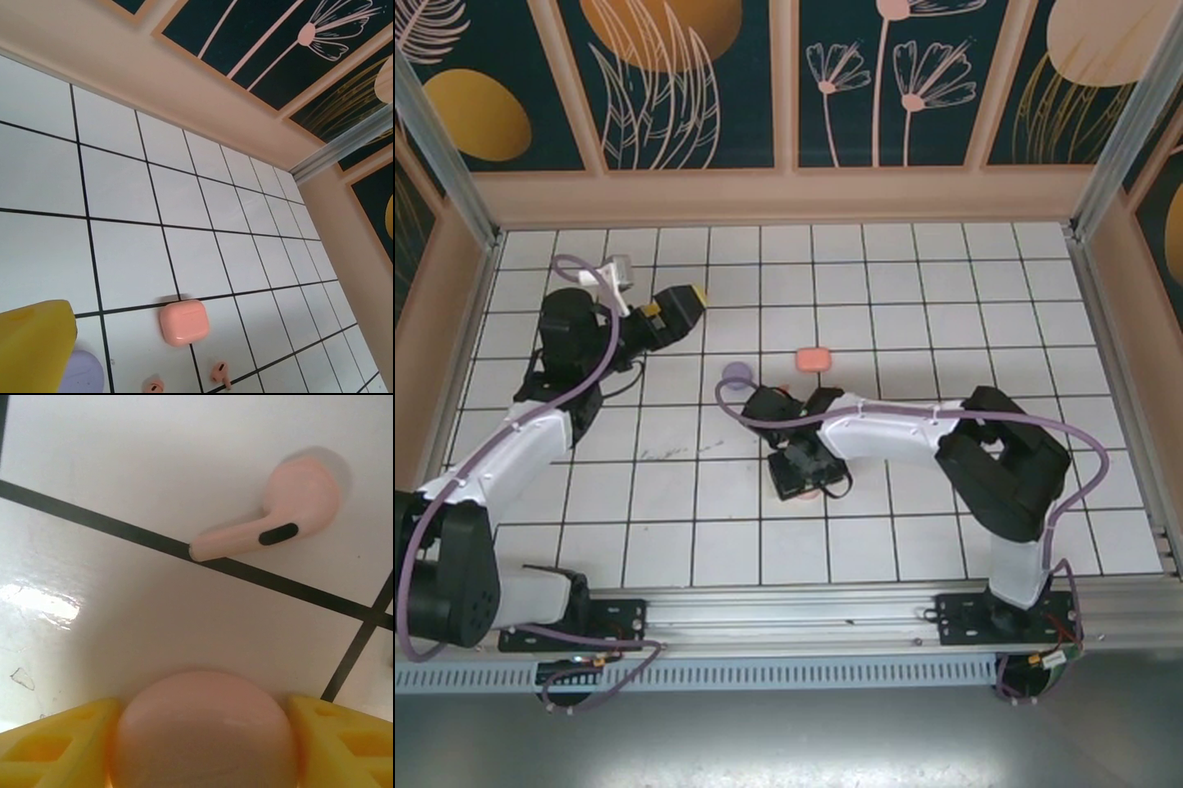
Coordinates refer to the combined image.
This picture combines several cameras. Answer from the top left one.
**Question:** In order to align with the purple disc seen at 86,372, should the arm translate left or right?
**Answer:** That's left.

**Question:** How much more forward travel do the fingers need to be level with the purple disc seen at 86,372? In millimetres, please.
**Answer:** About 94 mm, forward only.

